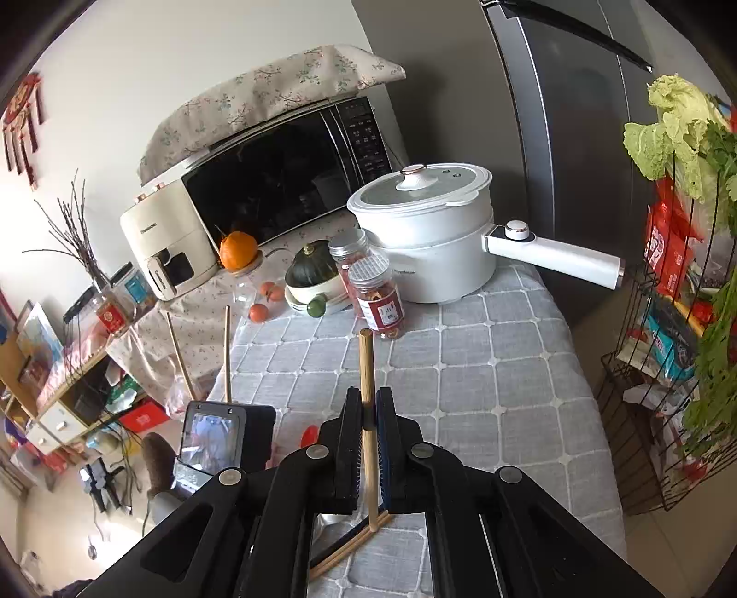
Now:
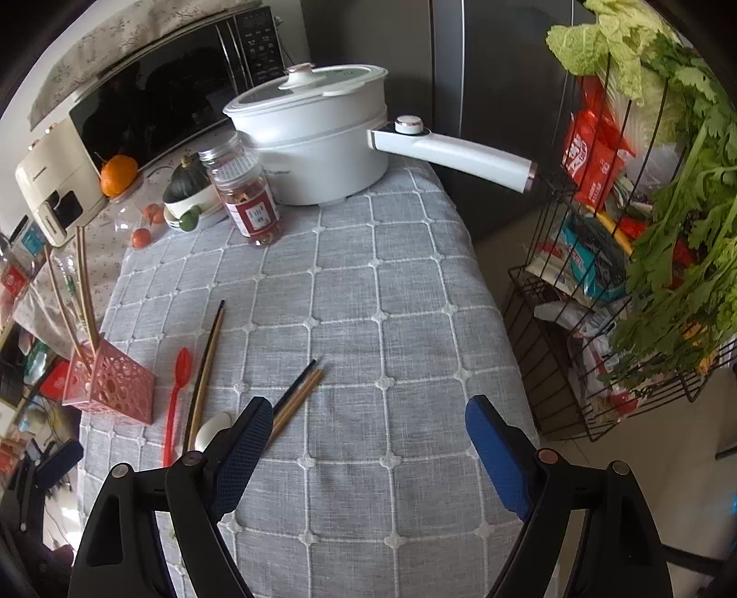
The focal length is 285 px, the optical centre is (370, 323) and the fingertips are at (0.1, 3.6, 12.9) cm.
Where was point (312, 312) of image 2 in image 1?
[439, 404]
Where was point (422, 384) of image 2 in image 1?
[533, 468]
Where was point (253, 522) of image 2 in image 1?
[365, 580]
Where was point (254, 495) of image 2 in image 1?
[371, 557]
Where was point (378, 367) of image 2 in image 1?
[497, 453]
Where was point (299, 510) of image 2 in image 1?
[413, 571]
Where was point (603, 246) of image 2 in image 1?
[680, 329]
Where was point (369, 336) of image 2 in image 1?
[490, 427]
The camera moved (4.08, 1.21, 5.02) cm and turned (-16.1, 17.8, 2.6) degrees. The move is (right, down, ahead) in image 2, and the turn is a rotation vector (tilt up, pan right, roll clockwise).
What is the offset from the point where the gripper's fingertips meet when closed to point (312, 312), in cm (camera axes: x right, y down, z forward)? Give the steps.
Match in image 1: (439, 404)
Lens distortion: too large to triangulate
Depth: about 29.6 cm
Right of the camera: about -6.2 cm
Down from the camera: about -1.2 cm
From the fingertips = (right, down, depth) - fingertips = (-6.2, -1.2, 29.6) - (0.1, 3.6, 12.9) = (-6.3, -4.8, 16.7) cm
Between the fingers? no
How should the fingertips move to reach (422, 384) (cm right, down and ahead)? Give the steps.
Match in image 1: (533, 468)
Lens distortion: too large to triangulate
Depth: about 24.5 cm
Right of the camera: about 4.6 cm
Down from the camera: about 5.4 cm
From the fingertips = (right, down, depth) - fingertips = (4.6, 5.4, 24.5) - (0.1, 3.6, 12.9) = (4.5, 1.8, 11.6) cm
Between the fingers? no
